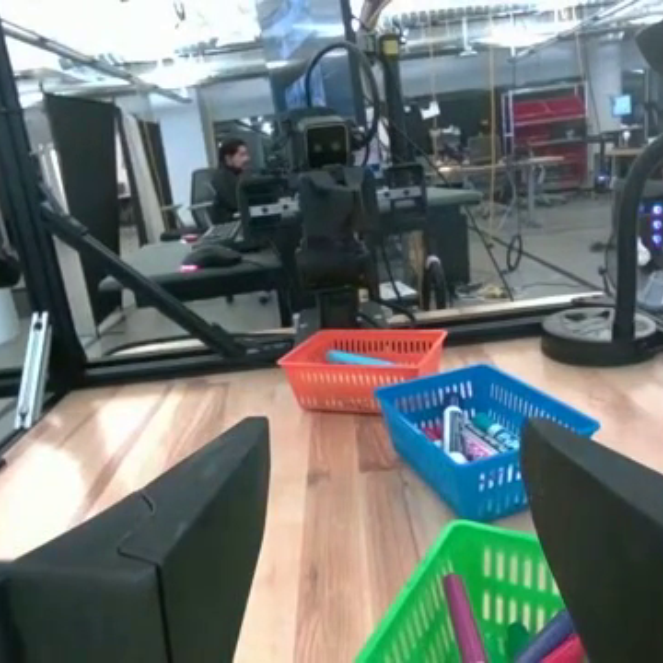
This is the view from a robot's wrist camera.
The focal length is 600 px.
closer to the fingers: the blue basket seen at x=477, y=487 or the green basket seen at x=494, y=555
Tell me briefly.
Should be the green basket.

